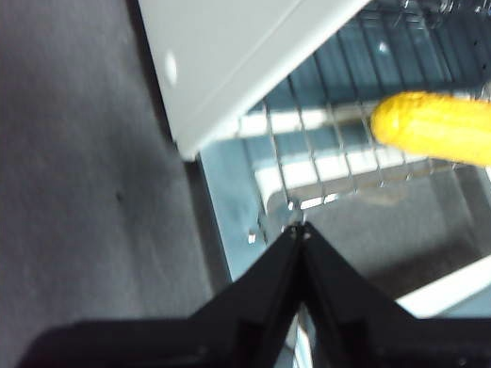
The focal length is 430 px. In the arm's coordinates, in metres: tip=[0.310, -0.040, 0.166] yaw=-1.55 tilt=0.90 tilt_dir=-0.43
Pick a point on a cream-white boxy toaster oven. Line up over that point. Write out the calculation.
Cream-white boxy toaster oven: pixel (246, 8)
Going straight down, the gripper lands at: (171, 301)
Offset right in the picture ≈ -0.020 m (as if seen from straight overhead; perspective puts the point's pixel right of the landing spot)
Offset up in the picture ≈ 0.086 m
Picture right, in the arm's axes = (cos(yaw), sin(yaw)) = (cos(-1.55), sin(-1.55)) = (0.021, -1.000)
Picture up, in the arm's axes = (-sin(yaw), cos(yaw)) = (1.000, 0.021)
Move = offset right · picture right + offset up · picture up = -0.020 · (0.021, -1.000) + 0.086 · (1.000, 0.021) = (0.086, 0.022) m
Target = tip + move = (0.310, -0.040) + (0.086, 0.022) = (0.396, -0.018) m
Length of the move = √(0.086² + 0.022²) = 0.089 m
Lined up already (within 0.02 m)? 0.089 ≥ 0.02, so no
